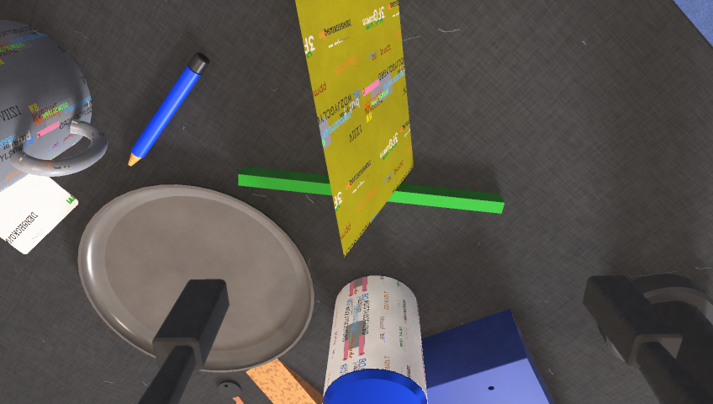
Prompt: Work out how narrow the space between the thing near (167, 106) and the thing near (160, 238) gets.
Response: Approximately 16 mm

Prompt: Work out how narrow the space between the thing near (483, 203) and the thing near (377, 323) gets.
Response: Approximately 77 mm

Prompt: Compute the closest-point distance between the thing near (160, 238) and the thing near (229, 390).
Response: Approximately 31 mm

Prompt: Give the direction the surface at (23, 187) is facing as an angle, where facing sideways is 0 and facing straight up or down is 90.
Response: Approximately 90 deg

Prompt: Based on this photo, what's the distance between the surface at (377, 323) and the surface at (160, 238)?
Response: Approximately 196 mm

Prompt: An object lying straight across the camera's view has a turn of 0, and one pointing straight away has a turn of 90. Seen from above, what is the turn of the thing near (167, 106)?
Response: Approximately 49 deg

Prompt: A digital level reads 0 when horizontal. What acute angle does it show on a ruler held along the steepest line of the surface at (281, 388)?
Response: Approximately 12 deg

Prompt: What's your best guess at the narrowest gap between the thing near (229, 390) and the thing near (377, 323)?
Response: Approximately 142 mm

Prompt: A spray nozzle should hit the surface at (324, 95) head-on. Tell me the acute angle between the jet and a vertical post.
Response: Approximately 68 deg

